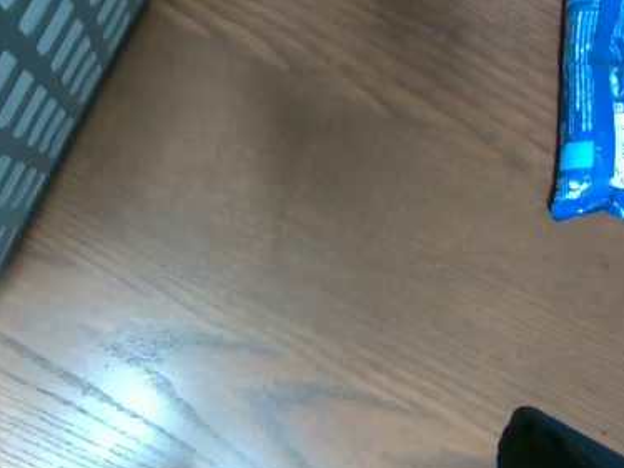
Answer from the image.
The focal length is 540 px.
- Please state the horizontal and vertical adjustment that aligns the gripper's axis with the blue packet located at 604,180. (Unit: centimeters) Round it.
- right 23 cm, down 4 cm
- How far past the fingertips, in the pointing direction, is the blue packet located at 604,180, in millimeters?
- 258 mm
